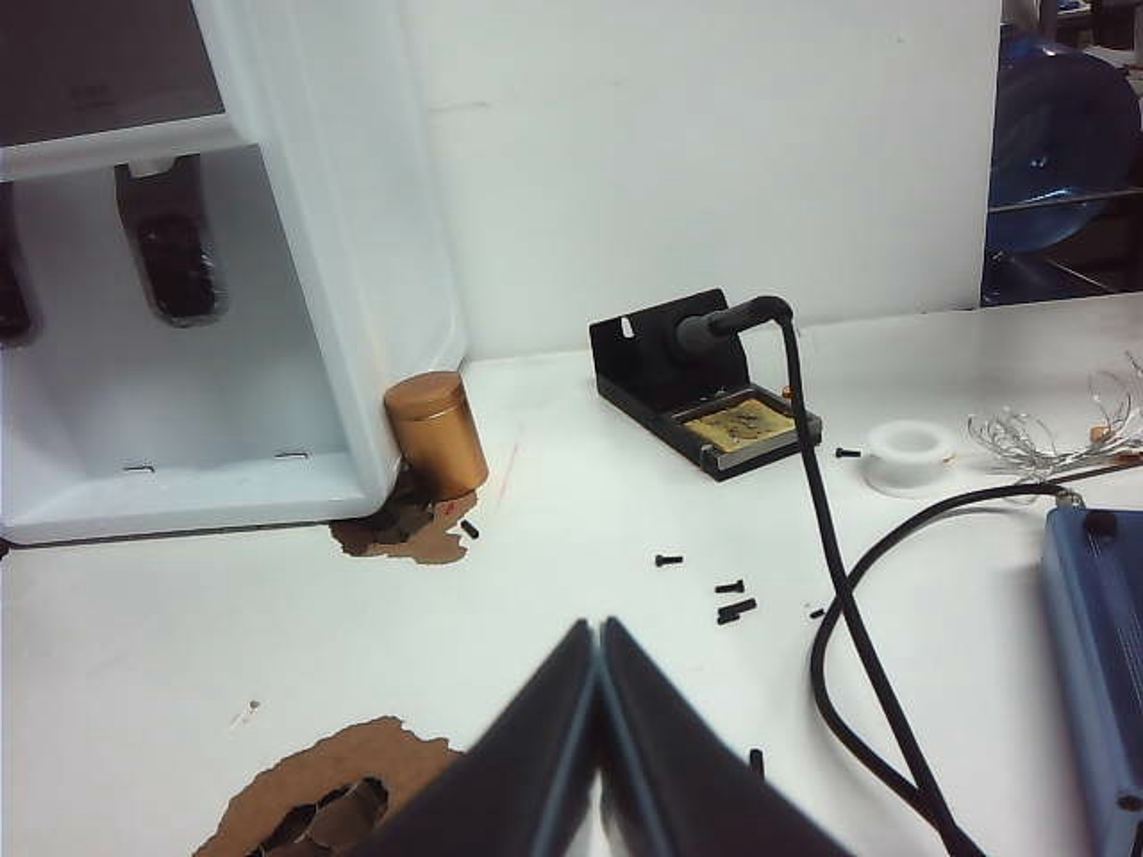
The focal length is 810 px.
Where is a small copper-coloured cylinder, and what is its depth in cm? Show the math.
Pixel: (438, 434)
Edge pixels: (418, 376), (454, 499)
Size in the image = sqrt((454 - 418)**2 + (499 - 376)**2) = 128 px
Real size ~ 7.7 cm
Depth = focal length * real size / size in the image = 810 * 7.7 / 128 = 48.7 cm
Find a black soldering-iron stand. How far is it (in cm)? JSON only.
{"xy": [706, 382], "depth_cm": 53.5}
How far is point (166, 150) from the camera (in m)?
0.368
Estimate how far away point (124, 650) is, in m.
0.397
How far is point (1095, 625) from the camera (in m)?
0.300
